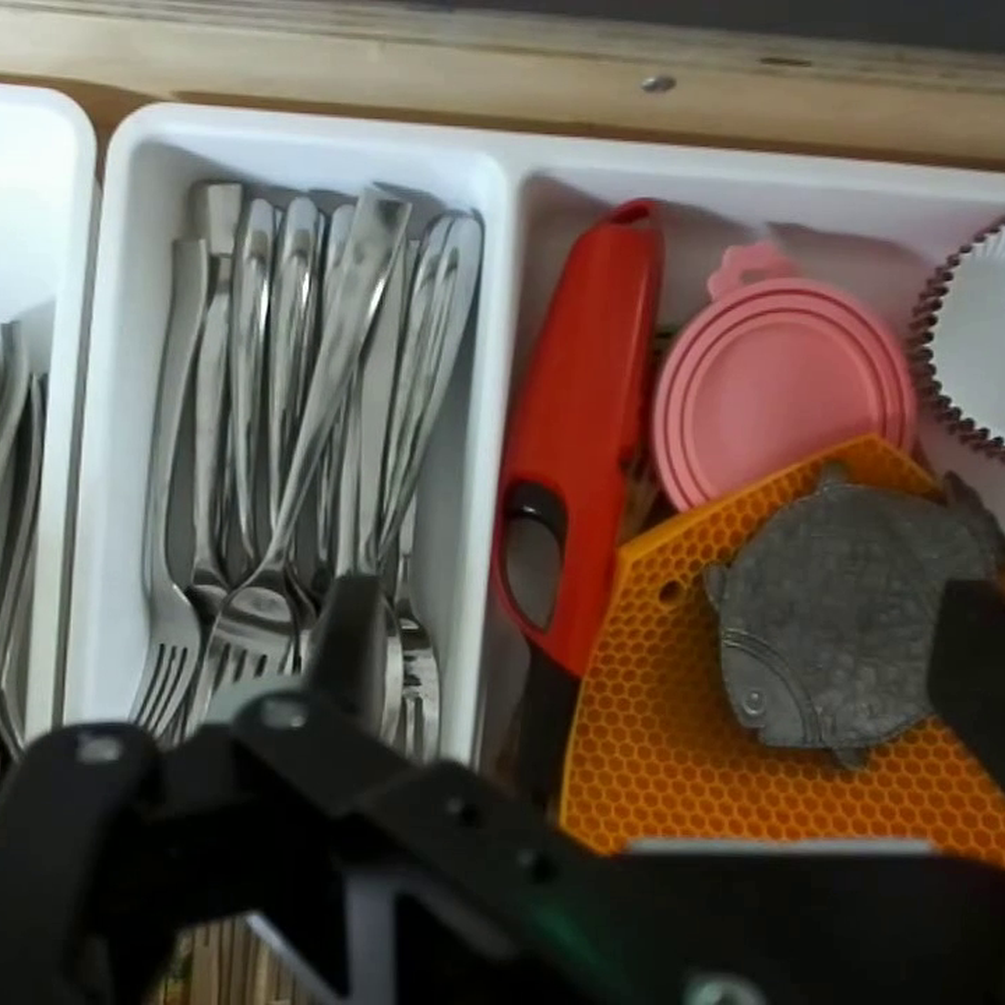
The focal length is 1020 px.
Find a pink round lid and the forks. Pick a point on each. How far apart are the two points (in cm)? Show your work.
Pink round lid: pixel (780, 392), depth ≈ 33.2 cm
Forks: pixel (260, 616), depth ≈ 33.9 cm
Offset across the image ≈ 18.5 cm
Depth offset = 33.9 - 33.2 = 0.7 cm
Straight-line distance = √(offset across the image² + depth offset²) = √(18.5² + 0.7²) = 18.5 cm
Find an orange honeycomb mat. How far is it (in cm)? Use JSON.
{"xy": [662, 726], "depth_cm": 32.6}
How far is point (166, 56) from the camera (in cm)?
29.4
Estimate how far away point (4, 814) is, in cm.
9.7
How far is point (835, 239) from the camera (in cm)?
34.0
